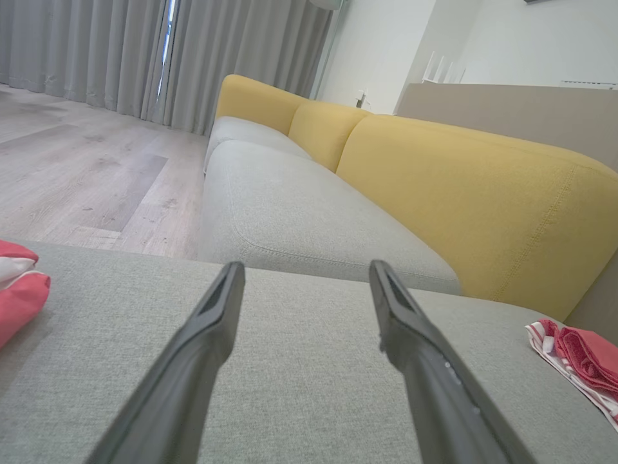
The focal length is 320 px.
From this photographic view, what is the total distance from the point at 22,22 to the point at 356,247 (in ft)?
12.082

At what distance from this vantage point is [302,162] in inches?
52.31

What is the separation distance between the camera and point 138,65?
2.951 meters

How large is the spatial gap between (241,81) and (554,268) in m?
2.515

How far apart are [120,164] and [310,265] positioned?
1599mm

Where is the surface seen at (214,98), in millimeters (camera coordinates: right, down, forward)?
(-972, -1362, 3250)

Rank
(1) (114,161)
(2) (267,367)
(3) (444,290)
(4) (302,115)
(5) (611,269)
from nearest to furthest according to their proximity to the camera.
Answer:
(2) (267,367)
(3) (444,290)
(5) (611,269)
(1) (114,161)
(4) (302,115)

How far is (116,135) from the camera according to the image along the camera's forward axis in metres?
2.266

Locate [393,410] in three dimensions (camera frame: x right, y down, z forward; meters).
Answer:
(0.061, 0.131, 0.223)

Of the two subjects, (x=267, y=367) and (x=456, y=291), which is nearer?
(x=267, y=367)

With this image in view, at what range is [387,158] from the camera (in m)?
1.228

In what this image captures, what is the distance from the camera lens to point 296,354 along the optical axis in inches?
9.75

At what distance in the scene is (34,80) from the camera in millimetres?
2757

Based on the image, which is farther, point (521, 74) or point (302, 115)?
point (302, 115)

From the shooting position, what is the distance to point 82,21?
271.9 cm

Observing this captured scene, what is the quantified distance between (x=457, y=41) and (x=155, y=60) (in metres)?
2.651

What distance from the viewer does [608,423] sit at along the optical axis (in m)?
0.293

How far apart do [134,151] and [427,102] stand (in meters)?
1.772

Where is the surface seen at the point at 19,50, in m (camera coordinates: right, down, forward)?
(-2.528, -1.592, 2.636)

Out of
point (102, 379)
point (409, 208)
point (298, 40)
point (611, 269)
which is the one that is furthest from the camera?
point (298, 40)

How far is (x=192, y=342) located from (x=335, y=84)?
3.076m

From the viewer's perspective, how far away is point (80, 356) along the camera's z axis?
0.188 metres

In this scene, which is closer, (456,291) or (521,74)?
(456,291)
